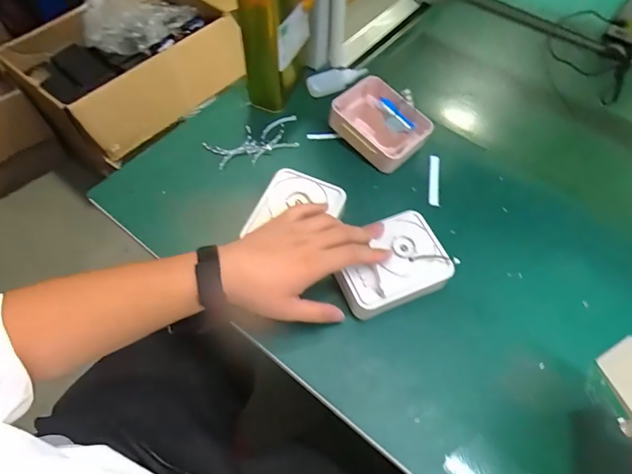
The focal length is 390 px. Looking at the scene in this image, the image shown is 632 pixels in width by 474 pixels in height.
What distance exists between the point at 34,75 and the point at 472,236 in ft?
4.041

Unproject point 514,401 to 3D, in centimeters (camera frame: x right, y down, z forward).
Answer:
(21.5, 17.8, 42.7)

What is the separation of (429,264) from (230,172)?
0.313 metres

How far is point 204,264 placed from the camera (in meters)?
0.380

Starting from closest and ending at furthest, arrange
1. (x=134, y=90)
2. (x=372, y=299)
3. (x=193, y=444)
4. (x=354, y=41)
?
(x=372, y=299) → (x=193, y=444) → (x=354, y=41) → (x=134, y=90)

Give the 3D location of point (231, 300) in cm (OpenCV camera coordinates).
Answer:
(-8.6, 6.5, 40.0)

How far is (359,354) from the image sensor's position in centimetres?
44.7

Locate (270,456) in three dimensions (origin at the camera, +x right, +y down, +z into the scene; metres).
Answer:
(-0.064, 0.307, 0.549)

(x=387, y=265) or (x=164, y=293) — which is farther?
(x=387, y=265)

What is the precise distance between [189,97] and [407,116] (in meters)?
0.883

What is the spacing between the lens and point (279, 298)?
0.409m

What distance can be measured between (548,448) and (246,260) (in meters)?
0.371

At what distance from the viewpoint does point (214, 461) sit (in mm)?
534

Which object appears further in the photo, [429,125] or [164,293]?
[429,125]

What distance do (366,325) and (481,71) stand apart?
72.5 cm

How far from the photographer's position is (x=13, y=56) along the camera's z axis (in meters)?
1.149

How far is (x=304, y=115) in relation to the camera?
0.622m

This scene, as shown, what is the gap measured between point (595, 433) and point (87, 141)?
1302 mm

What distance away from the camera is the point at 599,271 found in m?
0.510

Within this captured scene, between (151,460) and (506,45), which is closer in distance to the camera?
(151,460)

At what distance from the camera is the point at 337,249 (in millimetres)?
425

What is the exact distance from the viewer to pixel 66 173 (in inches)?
51.79

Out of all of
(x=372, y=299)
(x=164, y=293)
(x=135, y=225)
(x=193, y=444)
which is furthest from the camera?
(x=135, y=225)
